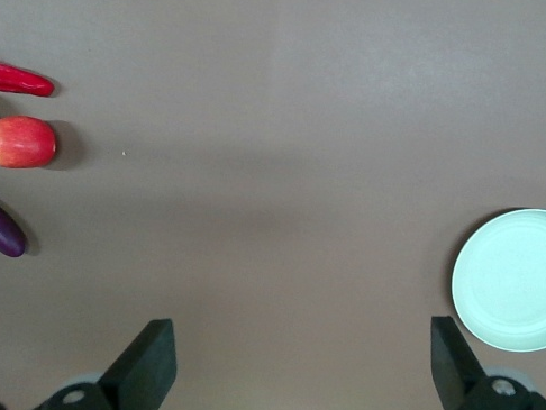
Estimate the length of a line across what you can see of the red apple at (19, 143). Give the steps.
Physical size: about 6.9 cm
Edge pixels: (19, 116), (19, 167)
Size in pixels = 167 - 116 = 51 px
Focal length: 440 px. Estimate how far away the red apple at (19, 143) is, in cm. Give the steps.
Depth = focal length * physical size / size in pixels = 440 * 6.9 / 51 = 59.5 cm
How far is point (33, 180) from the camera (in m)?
0.640
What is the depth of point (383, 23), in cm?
60.9
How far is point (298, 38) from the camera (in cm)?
61.2
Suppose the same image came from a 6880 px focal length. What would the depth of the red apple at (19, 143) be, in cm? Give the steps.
Depth = focal length * physical size / size in pixels = 6880 * 6.9 / 51 = 930.8 cm
